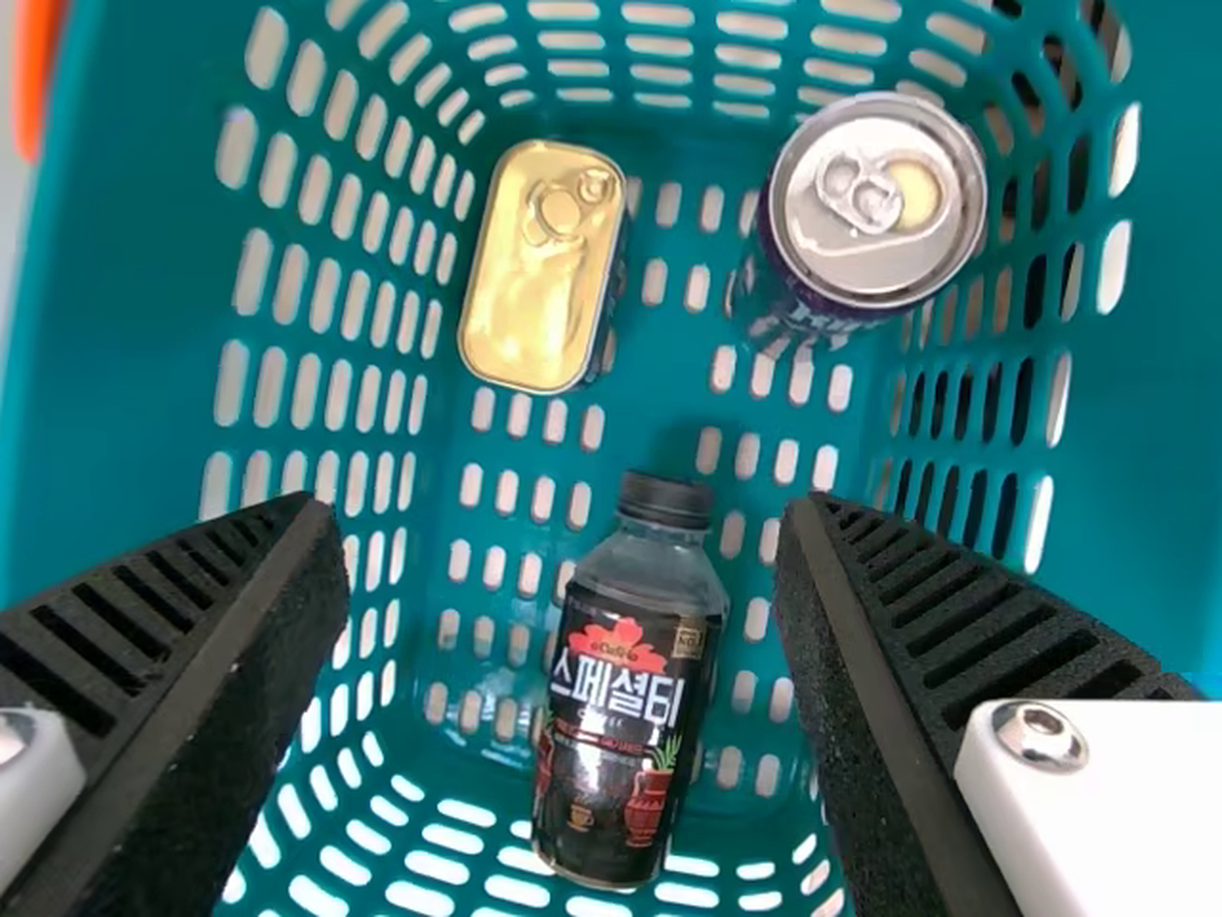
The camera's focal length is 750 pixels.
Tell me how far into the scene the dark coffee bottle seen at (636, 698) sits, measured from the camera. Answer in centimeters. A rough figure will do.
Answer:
About 28 centimeters.
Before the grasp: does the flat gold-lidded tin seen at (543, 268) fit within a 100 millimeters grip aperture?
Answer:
Yes.
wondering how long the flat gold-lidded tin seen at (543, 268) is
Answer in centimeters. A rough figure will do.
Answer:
About 10 centimeters.
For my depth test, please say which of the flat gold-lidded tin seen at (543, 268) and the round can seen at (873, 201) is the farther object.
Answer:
The flat gold-lidded tin.
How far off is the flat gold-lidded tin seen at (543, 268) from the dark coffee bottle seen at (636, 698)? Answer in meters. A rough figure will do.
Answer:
About 0.17 meters.
